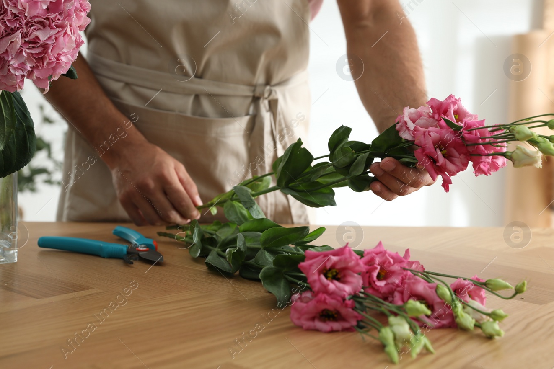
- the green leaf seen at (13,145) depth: 3.7 feet
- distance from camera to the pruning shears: 4.0 feet
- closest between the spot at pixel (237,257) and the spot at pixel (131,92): the spot at pixel (237,257)
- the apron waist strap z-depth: 5.1 feet
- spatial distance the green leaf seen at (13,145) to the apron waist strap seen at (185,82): 1.6 feet
